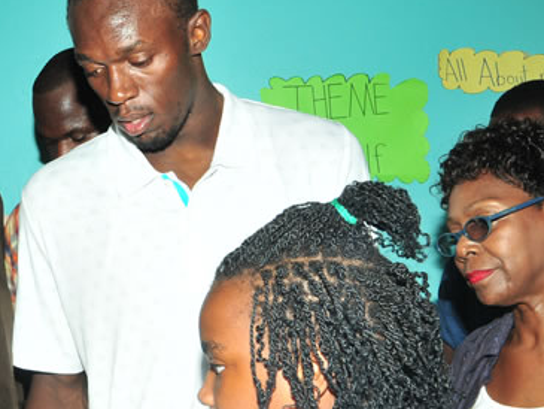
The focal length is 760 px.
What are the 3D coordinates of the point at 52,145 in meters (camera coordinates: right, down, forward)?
(-0.88, -0.24, 2.99)

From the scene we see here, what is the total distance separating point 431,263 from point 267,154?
1935mm

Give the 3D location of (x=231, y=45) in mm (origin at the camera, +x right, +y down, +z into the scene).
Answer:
(-206, -769, 3799)

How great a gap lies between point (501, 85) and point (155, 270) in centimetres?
254

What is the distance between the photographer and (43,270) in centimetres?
199

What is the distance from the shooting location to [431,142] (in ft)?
12.7

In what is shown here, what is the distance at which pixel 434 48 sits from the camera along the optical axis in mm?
3908

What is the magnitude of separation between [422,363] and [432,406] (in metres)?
0.08

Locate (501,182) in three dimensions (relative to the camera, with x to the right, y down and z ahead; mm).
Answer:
(610, -52, 2170)

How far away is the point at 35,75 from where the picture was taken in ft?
12.0

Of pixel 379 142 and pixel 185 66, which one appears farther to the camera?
pixel 379 142

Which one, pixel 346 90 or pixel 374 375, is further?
pixel 346 90

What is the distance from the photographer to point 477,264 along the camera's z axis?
2083 mm

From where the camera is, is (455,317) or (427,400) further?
(455,317)

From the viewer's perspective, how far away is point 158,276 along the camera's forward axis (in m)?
1.92

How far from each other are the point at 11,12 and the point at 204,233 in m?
2.26

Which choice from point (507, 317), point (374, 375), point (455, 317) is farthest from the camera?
point (455, 317)

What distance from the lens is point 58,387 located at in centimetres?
201

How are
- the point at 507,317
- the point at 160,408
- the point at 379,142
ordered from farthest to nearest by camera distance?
the point at 379,142, the point at 507,317, the point at 160,408

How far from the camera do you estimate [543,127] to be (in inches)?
88.9

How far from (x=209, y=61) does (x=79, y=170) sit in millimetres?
1874

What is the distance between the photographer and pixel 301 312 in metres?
1.28

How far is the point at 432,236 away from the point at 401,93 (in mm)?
709
